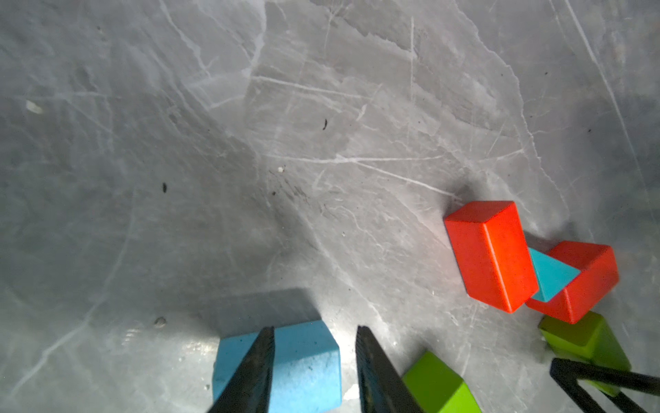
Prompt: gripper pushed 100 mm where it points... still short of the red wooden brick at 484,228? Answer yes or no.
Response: no

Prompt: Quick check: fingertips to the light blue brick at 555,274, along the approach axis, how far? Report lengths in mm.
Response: 56

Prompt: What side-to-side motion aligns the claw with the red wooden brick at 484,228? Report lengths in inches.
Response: 3.8 to the right

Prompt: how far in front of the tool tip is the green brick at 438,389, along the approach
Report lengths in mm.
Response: 13

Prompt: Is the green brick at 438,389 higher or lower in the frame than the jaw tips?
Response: lower

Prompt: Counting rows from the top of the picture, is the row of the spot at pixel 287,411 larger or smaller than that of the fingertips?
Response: larger

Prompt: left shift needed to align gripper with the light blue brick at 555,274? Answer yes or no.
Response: no

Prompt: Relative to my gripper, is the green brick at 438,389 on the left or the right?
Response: right

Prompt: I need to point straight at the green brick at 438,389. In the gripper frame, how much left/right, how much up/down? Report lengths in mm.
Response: 68 to the right; 63 down

